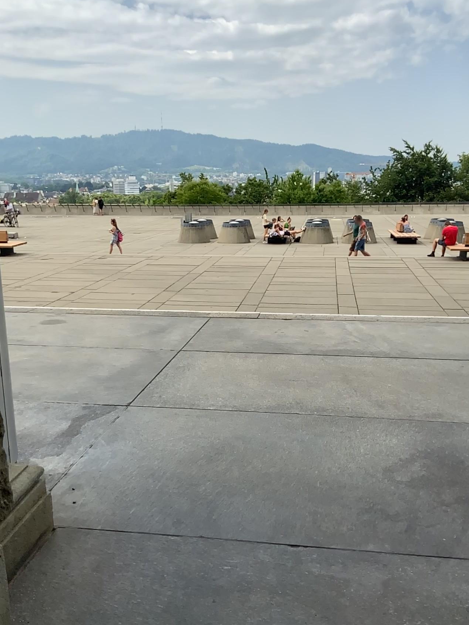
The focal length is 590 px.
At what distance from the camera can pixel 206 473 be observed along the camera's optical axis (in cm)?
292

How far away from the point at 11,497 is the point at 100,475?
3.48ft

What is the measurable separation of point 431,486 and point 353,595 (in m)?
0.89

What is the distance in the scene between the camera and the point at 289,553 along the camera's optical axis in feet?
7.42

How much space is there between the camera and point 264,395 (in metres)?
4.02

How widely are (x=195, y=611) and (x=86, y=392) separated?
2.34 meters

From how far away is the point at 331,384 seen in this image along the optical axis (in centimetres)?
421

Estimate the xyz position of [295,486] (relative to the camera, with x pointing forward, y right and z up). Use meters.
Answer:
(2.76, 0.28, -0.82)

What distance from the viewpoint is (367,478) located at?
2831 mm

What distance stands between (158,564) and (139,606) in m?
0.23

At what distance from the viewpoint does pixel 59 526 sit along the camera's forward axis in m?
2.46

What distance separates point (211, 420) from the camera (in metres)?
3.60

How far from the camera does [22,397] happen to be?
3947 mm

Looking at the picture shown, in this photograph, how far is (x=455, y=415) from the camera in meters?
3.63

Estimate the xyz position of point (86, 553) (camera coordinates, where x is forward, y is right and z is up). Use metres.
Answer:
(2.28, -0.57, -0.93)

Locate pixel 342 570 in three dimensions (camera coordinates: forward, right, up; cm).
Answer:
(216, 40, -95)
